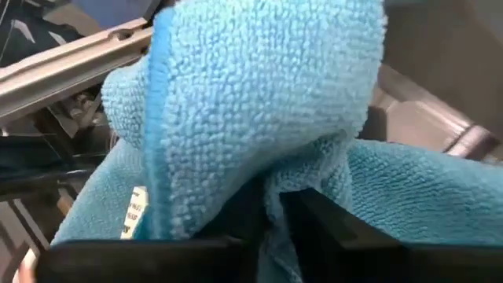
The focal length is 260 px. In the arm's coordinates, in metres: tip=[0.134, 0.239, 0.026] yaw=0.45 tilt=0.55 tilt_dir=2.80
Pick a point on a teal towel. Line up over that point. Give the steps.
Teal towel: pixel (270, 200)
Spot straight below the gripper: (278, 185)
Error right in the image ≈ 0.006 m, after correcting for the viewing angle (in raw pixels, the point is left of the landing spot)
Error up in the image ≈ -0.001 m
Image right, in the arm's axes = (cos(yaw), sin(yaw)) = (cos(0.45), sin(0.45)) = (0.900, 0.435)
Image up, in the arm's axes = (-sin(yaw), cos(yaw)) = (-0.435, 0.900)
Move = error right · image right + error up · image up = 0.006 · (0.900, 0.435) + (-0.001) · (-0.435, 0.900) = (0.006, 0.002) m
Goal = tip + move = (0.134, 0.239) + (0.006, 0.002) = (0.140, 0.241) m
Distance to move = √(0.006² + 0.002²) = 0.006 m
Lined up already (within 0.02 m)? 0.006 < 0.02, so yes
